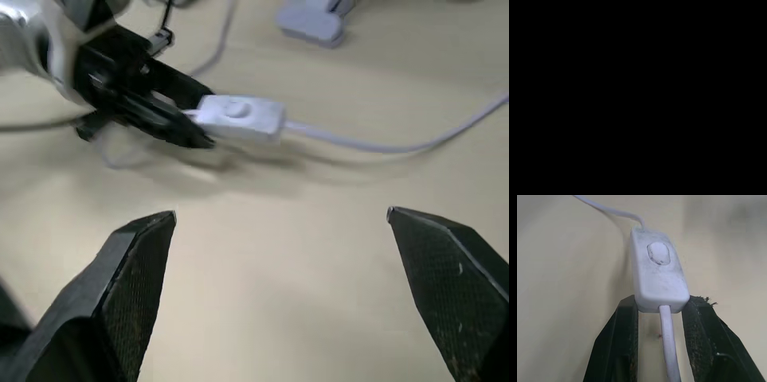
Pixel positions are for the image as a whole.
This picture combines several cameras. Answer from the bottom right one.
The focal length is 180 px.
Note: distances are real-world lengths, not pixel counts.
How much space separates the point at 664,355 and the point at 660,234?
74mm

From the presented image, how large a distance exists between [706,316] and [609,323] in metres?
0.040

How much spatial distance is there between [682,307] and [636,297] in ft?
0.079

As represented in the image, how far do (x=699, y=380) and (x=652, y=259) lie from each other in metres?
0.062

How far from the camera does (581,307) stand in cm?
12.5

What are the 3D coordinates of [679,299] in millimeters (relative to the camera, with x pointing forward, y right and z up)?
(88, 19, -6)

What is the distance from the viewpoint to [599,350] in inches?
2.59

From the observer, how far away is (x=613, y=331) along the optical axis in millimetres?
71

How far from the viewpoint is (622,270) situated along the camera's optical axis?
0.151 m

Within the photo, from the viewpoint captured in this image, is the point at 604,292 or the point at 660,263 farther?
the point at 604,292

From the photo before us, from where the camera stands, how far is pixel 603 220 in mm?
188

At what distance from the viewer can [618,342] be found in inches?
2.63

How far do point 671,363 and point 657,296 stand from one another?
30 mm

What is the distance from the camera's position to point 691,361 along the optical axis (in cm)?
8.1

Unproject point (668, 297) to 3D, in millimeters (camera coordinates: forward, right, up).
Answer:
(86, 13, -4)

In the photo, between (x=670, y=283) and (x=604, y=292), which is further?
(x=604, y=292)

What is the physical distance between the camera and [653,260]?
0.098m

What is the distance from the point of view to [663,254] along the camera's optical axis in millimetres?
103

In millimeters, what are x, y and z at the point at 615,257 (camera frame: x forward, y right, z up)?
(159, -23, 27)
